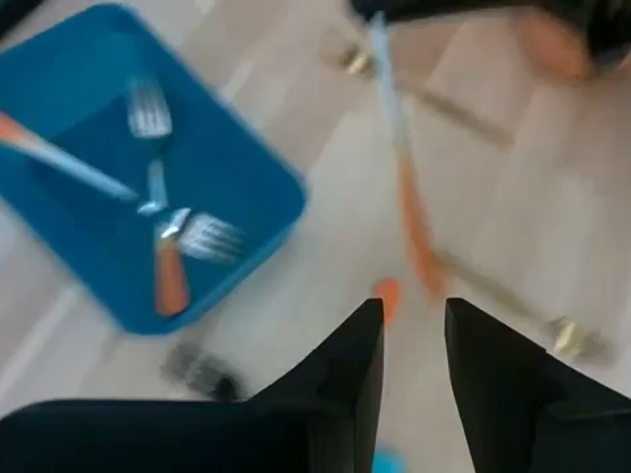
- sideways alignment to the blue tray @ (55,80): Left: 0.215 m
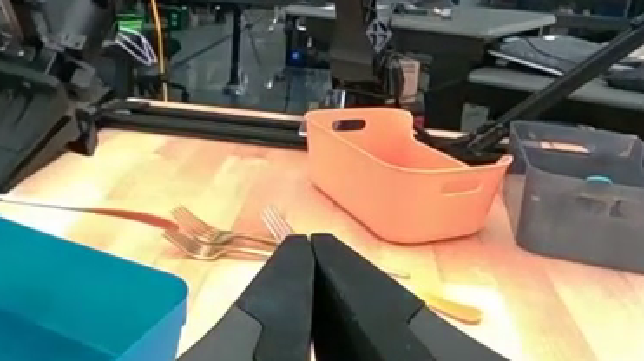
- sideways alignment to the fork @ (191,223): Left: 0.070 m
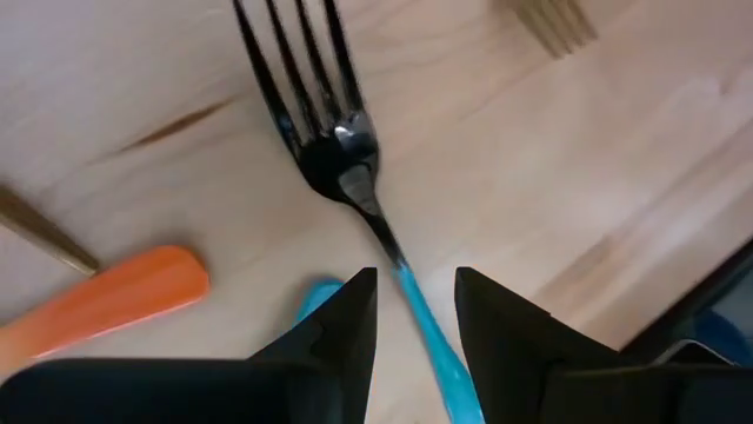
- sideways alignment to the fork @ (335,157): Left: 0.023 m
